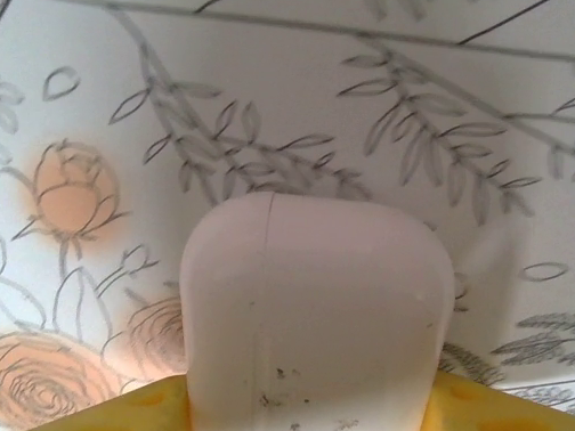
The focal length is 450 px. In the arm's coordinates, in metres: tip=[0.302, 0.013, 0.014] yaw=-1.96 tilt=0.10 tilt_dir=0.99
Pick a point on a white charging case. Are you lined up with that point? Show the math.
White charging case: at (313, 330)
Going straight down, the gripper lands at: (304, 396)
Gap right in the picture ≈ 0.003 m
Gap up in the picture ≈ 0.027 m
Picture right, in the arm's axes = (cos(yaw), sin(yaw)) = (cos(-1.96), sin(-1.96)) = (-0.379, -0.925)
Picture up, in the arm's axes = (-sin(yaw), cos(yaw)) = (0.925, -0.379)
Move = gap right × picture right + gap up × picture up = 0.003 × (-0.379, -0.925) + 0.027 × (0.925, -0.379) = (0.024, -0.013) m
New position = tip + move = (0.302, 0.013) + (0.024, -0.013) = (0.326, 0.000) m
Length of the move = √(0.024² + (-0.013)²) = 0.027 m
Lined up (within 0.02 m)? 0.027 ≥ 0.02, so no
